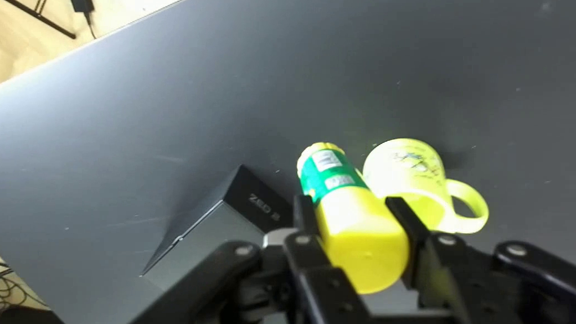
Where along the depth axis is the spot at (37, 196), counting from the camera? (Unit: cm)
61.9 centimeters
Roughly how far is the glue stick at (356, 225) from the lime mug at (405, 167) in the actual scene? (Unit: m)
0.265 meters
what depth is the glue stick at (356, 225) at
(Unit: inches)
5.5 inches
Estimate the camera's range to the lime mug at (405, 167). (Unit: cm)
39.0 centimeters
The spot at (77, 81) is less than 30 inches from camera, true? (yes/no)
yes
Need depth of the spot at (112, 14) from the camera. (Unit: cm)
130.2 centimeters
